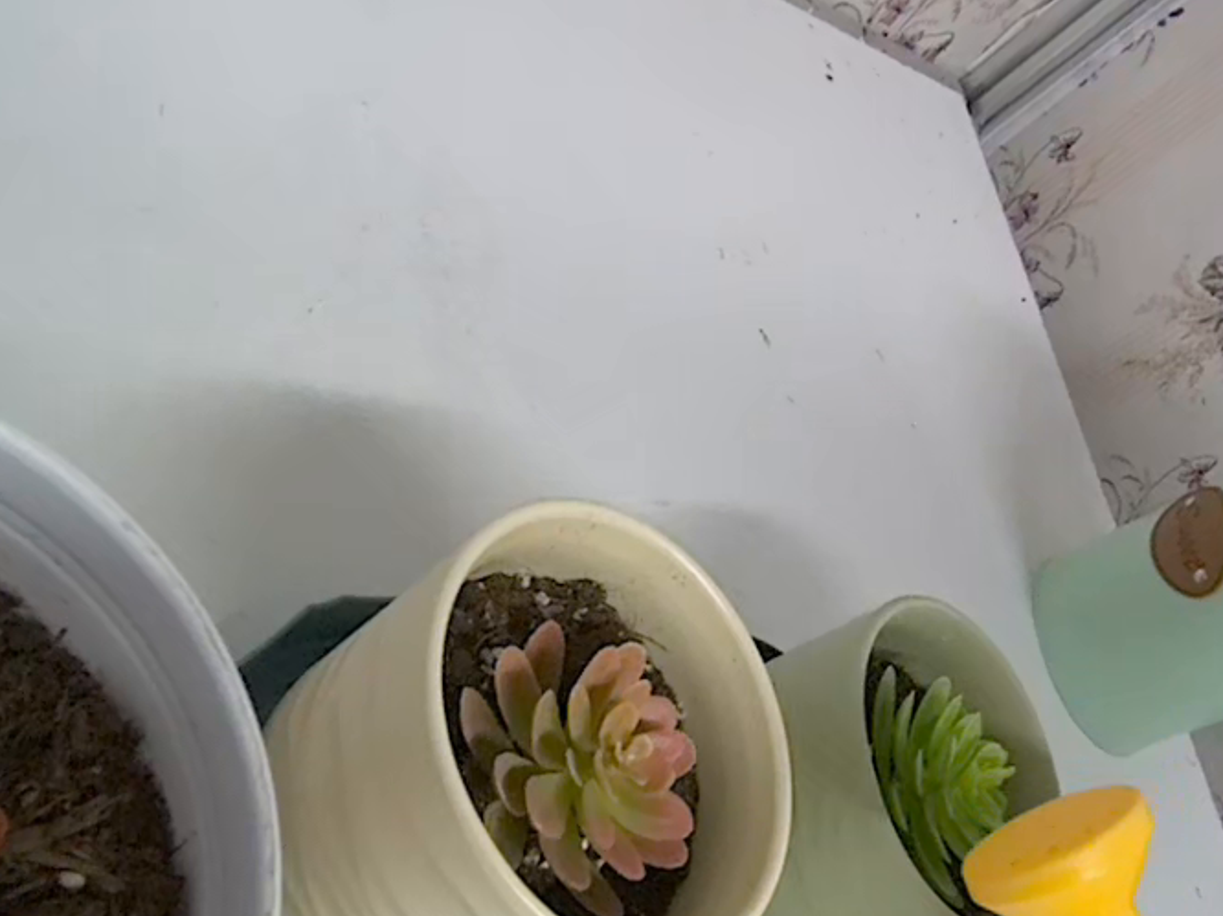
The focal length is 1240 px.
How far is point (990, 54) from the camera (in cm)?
86.3
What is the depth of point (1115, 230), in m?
0.843
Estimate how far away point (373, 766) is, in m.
0.250
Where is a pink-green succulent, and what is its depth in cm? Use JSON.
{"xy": [594, 757], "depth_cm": 28.1}
